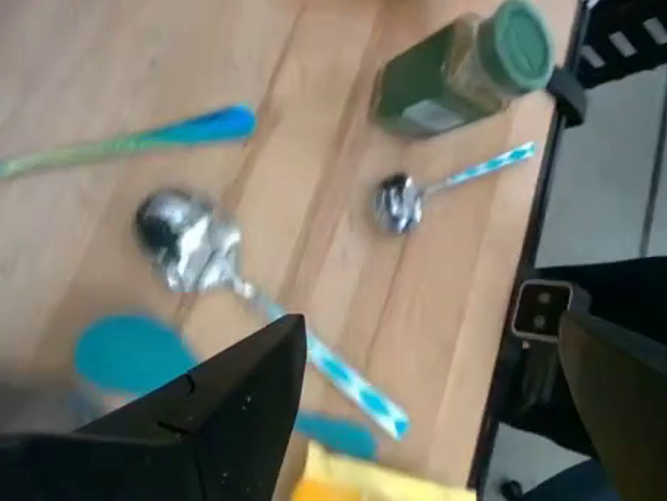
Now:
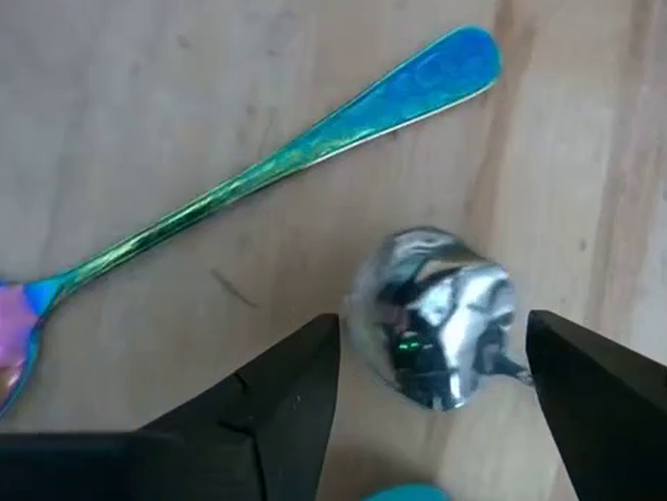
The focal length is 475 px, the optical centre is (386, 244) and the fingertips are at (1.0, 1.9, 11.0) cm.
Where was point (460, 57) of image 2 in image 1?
[233, 118]
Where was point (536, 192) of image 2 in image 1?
[267, 198]
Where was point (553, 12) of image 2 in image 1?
[293, 109]
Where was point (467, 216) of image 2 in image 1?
[223, 200]
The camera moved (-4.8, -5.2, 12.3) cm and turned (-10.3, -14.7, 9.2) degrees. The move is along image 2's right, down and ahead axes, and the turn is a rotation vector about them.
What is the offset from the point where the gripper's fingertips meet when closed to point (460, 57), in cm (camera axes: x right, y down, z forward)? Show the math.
Same point in image 1: (233, 118)
Lens distortion: small
Corrected for the turn = (233, 118) rotated by (10.3, 14.7, -9.2) degrees = (330, 48)
Disparity in x = 330 - 460 = -130 px
Pixels from centre = 330 - 386 = -56 px
Depth = (focal length · move right - pixels from centre · move ahead) / disparity = (475 · (-4.8) - (-56) · 12.3) / (-130) = (-2280 - (-688.8)) / (-130) = -1591.2 / (-130) = 12.2 cm
Right of the camera = (x - centre x) · depth / focal length = (460 - 386) · 12.2 / 475 = 1.9 cm
Down from the camera = (y - centre y) · depth / focal length = (57 - 244) · 12.2 / 475 = -4.8 cm
Offset = (right, down, depth) - fingertips = (1.9, -4.8, 12.2) - (1.0, 1.9, 11.0) = (0.9, -6.7, 1.2) cm
Would closing now pinch that exact spot? no
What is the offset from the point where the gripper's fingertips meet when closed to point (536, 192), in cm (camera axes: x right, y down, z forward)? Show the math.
Same point in image 1: (267, 198)
Lens distortion: small
Corrected for the turn = (267, 198) rotated by (10.3, 14.7, -9.2) degrees = (377, 122)
Disparity in x = 377 - 536 = -159 px
Pixels from centre = 377 - 386 = -9 px
Depth = (focal length · move right - pixels from centre · move ahead) / disparity = (475 · (-4.8) - (-9) · 12.3) / (-159) = (-2280 - (-110.7)) / (-159) = -2169.3 / (-159) = 13.6 cm
Right of the camera = (x - centre x) · depth / focal length = (536 - 386) · 13.6 / 475 = 4.3 cm
Down from the camera = (y - centre y) · depth / focal length = (192 - 244) · 13.6 / 475 = -1.5 cm
Offset = (right, down, depth) - fingertips = (4.3, -1.5, 13.6) - (1.0, 1.9, 11.0) = (3.3, -3.4, 2.6) cm
Would closing now pinch that exact spot? no
